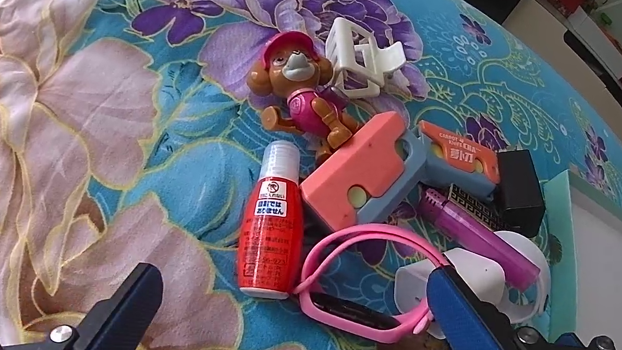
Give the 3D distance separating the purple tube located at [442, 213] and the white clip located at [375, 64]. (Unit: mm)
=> Looks like 104 mm.
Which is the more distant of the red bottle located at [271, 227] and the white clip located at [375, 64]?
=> That would be the white clip.
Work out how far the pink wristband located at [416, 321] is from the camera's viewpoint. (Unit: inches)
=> Maybe 4.5 in.
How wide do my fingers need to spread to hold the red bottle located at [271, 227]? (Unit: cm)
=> The red bottle located at [271, 227]: about 2.6 cm.
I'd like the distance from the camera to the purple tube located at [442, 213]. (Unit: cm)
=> I'd say 16.0 cm.
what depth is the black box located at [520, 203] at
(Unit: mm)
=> Roughly 163 mm.
